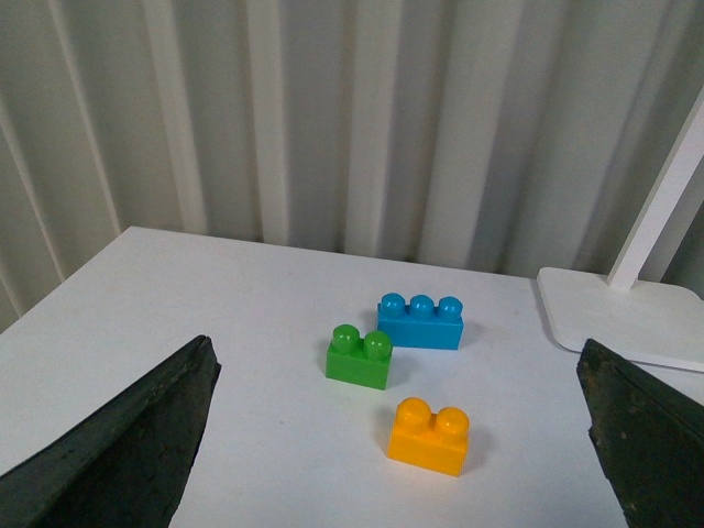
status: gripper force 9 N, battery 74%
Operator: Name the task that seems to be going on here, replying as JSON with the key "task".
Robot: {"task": "picking up or arranging toy building blocks on a table"}
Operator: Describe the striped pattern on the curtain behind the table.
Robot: It's plain, with folds but no stripes.
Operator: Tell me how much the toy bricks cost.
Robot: Can't tell that from the photo.
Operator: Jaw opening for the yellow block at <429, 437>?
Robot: 6.2 centimeters.
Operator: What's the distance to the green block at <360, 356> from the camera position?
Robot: 43.6 centimeters.
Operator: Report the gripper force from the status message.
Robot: 9 N
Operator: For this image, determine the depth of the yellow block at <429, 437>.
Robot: 36.1 centimeters.
